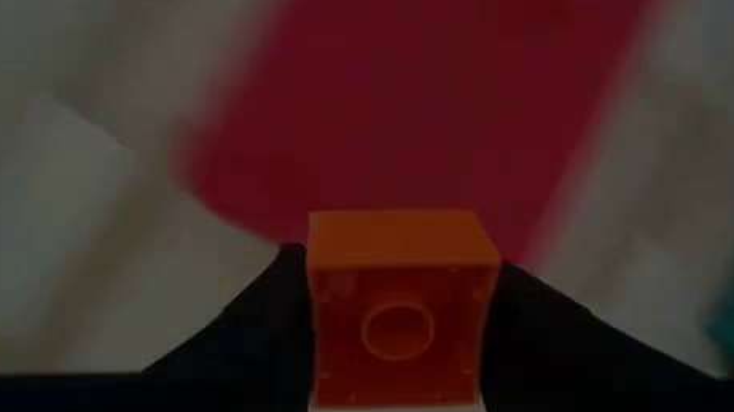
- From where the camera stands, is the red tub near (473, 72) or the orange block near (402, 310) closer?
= orange block
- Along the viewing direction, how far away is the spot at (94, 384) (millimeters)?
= 35
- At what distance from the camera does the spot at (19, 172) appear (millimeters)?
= 213
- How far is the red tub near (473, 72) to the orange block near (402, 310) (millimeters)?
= 186
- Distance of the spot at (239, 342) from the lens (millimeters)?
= 65
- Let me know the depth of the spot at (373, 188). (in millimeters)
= 240
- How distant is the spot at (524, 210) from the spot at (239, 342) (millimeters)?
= 211
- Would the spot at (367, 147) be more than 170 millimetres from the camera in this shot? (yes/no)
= yes
